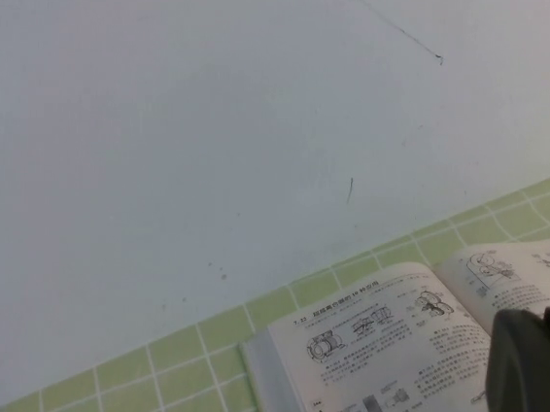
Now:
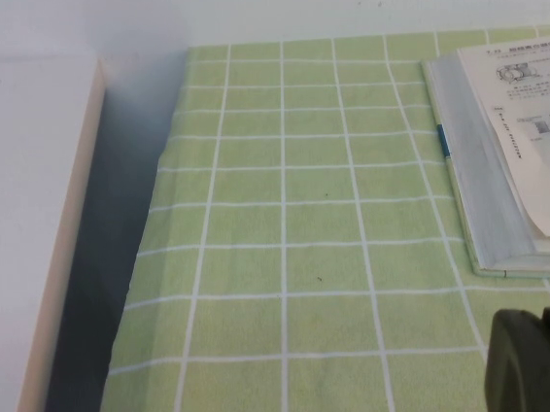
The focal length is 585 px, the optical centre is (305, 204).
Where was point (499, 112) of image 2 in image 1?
[319, 408]
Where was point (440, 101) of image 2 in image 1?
[264, 403]
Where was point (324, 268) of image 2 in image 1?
out of view
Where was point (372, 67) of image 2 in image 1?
[193, 370]
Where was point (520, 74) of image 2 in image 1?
[328, 347]
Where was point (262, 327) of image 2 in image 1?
out of view
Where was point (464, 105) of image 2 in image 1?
[286, 406]
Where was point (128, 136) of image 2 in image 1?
out of view
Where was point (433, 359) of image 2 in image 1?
out of view
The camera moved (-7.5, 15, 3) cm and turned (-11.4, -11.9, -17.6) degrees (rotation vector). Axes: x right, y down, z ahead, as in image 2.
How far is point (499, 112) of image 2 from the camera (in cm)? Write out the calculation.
Match in image 1: (319, 408)
Lens distortion: small
Corrected for the turn = (319, 408) rotated by (11.4, 11.9, 17.6) degrees = (394, 301)
Shift in y = 301 - 112 = 189 px
Pixels from centre = 301 - 204 = 97 px
Depth = (focal length * move down - pixels from centre * move ahead) / shift = (585 * 15 - 97 * 3) / 189 = (8775 - 291) / 189 = 8484 / 189 = 44.9 cm
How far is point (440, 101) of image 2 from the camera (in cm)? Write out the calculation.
Match in image 1: (264, 403)
Lens distortion: small
Corrected for the turn = (264, 403) rotated by (11.4, 11.9, 17.6) degrees = (345, 279)
Shift in y = 279 - 101 = 178 px
Pixels from centre = 279 - 204 = 75 px
Depth = (focal length * move down - pixels from centre * move ahead) / shift = (585 * 15 - 75 * 3) / 178 = (8775 - 225) / 178 = 8550 / 178 = 48.0 cm
